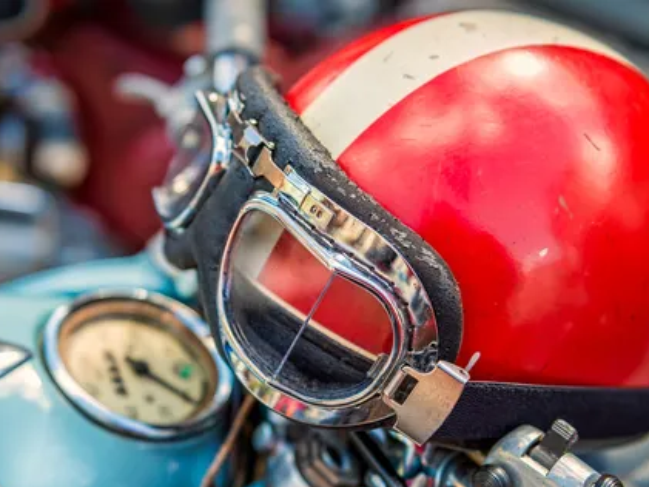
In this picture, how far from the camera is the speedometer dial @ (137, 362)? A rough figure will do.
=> 69 centimetres
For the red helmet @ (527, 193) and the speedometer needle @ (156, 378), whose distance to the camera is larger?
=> the speedometer needle
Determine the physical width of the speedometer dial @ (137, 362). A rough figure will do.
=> 10 centimetres
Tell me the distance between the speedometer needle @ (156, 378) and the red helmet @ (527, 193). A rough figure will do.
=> 22 centimetres
